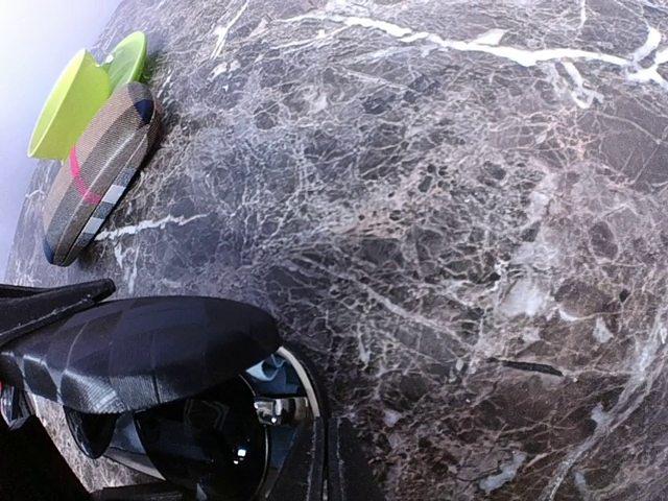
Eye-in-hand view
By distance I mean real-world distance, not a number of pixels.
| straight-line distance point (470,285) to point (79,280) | 27 centimetres |
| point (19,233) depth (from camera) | 43 centimetres |
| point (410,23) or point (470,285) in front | point (470,285) |
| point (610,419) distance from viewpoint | 7 centimetres |
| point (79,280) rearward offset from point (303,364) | 13 centimetres |
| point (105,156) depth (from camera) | 19 centimetres |
